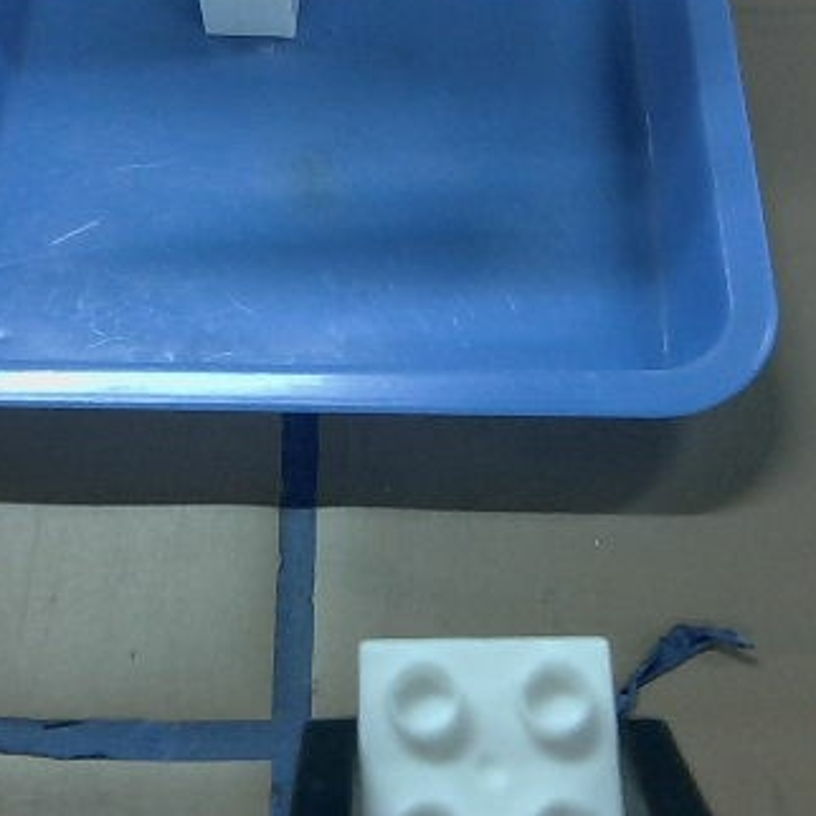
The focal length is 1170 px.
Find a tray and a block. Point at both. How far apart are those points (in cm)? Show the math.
Tray: pixel (462, 198), depth ≈ 38.2 cm
Block: pixel (490, 789), depth ≈ 14.1 cm
Difference across the image ≈ 10.5 cm
Depth difference = 38.2 - 14.1 = 24.1 cm
Distance = √(difference across the image² + depth difference²) = √(10.5² + 24.1²) = 26.3 cm
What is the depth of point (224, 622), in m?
0.313
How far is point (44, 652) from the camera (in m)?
0.310
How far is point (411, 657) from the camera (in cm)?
14.8
